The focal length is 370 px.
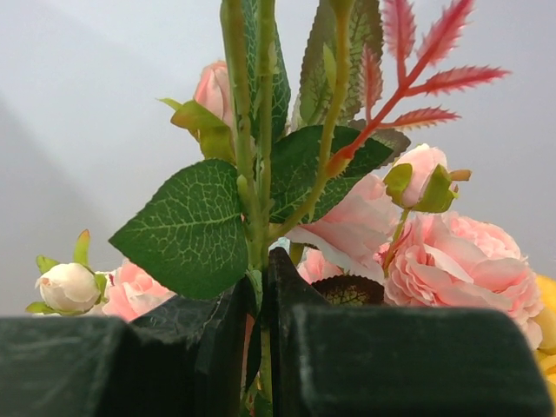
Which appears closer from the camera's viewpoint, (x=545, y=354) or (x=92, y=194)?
(x=545, y=354)

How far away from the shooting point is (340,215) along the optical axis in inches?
4.64

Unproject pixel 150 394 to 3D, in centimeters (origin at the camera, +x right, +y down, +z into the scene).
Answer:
(-1.4, 2.0, 4.0)

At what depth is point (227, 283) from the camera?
0.312ft

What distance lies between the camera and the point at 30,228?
692 millimetres

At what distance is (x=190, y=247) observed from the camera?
0.088 meters

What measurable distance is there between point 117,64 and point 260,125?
22.15 inches

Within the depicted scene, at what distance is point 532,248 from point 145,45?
0.642 metres

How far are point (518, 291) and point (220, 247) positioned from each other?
0.134 meters

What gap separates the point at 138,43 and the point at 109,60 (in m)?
0.057

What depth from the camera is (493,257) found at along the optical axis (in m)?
0.167

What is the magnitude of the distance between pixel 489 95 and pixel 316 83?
49.0 cm

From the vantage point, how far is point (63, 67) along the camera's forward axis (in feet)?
1.891

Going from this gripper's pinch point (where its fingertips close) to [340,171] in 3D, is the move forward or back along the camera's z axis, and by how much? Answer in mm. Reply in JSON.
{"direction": "back", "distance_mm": 48}

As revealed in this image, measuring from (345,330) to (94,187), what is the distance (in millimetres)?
688

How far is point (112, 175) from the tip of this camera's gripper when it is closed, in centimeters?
55.4

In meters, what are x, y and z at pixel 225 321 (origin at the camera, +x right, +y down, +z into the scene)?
(-0.011, 0.023, 0.076)

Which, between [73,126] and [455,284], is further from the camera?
[73,126]

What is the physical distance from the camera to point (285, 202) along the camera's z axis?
0.107 metres

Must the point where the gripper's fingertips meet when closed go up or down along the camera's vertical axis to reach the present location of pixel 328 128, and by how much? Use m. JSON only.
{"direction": "up", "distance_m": 0.038}

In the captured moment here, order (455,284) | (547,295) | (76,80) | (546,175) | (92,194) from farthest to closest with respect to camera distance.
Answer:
(92,194) > (76,80) > (546,175) > (547,295) > (455,284)

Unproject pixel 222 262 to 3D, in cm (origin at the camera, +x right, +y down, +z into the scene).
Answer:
(-1.4, 1.4, 9.4)

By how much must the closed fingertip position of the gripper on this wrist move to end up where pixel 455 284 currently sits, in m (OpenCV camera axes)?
(0.082, 0.014, 0.006)

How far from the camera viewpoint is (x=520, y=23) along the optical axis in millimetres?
455

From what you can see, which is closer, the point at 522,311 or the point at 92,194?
the point at 522,311

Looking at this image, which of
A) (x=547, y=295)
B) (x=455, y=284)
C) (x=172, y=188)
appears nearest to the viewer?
(x=172, y=188)

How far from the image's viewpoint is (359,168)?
0.105 metres
